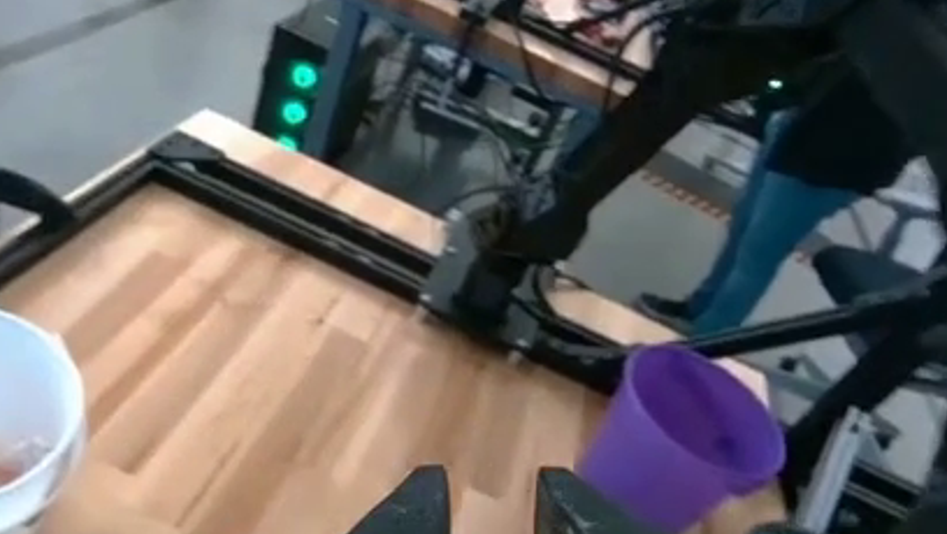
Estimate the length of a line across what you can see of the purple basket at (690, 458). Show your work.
Real size ~ 13.4 cm
Edges: (608, 407), (765, 482)
Size in pixels = sqrt((765 - 608)**2 + (482 - 407)**2) = 174 px
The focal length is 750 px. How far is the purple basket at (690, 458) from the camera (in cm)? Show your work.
Depth = focal length * real size / size in pixels = 750 * 13.4 / 174 = 57.8 cm
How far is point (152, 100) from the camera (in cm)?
264.3
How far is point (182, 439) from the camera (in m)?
0.560
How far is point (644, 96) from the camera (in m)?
0.561
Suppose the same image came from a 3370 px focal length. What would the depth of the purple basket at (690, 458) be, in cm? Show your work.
Depth = focal length * real size / size in pixels = 3370 * 13.4 / 174 = 259.5 cm
